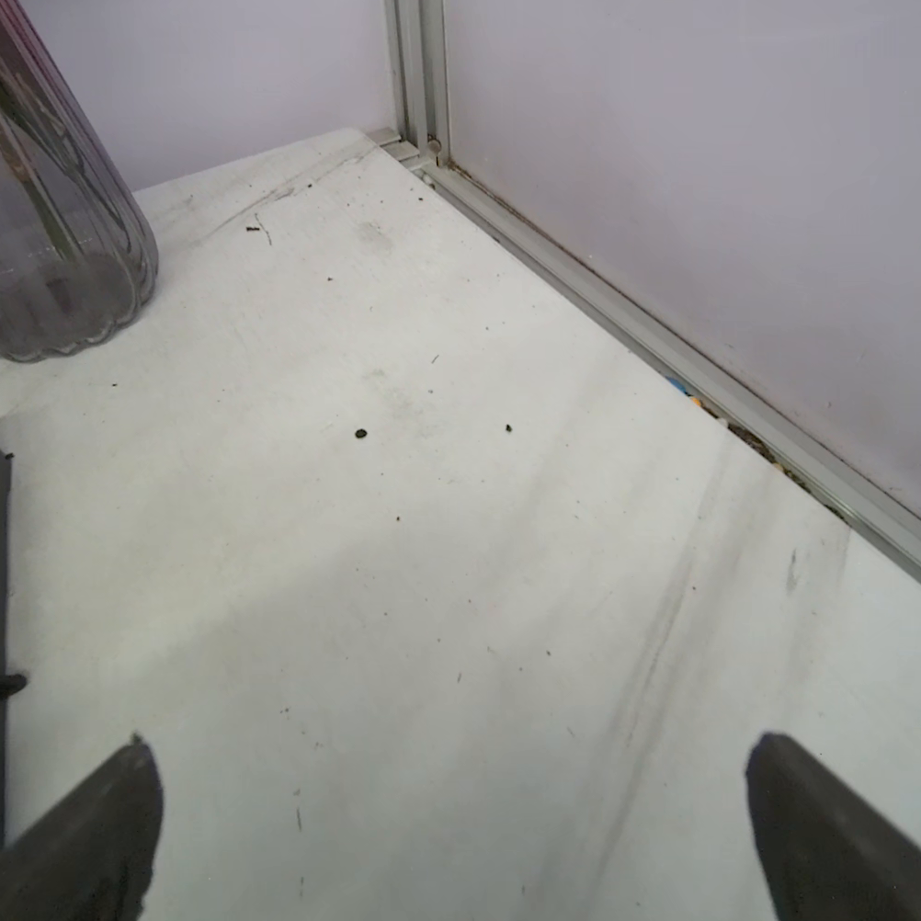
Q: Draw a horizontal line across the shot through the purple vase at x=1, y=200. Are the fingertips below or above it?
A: Below.
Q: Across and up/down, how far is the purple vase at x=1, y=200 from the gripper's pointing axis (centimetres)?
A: Left: 18.5 cm and up: 5.0 cm.
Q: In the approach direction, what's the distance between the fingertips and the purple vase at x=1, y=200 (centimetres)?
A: Roughly 20.0 cm.
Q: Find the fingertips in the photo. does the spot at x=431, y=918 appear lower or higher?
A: Lower.
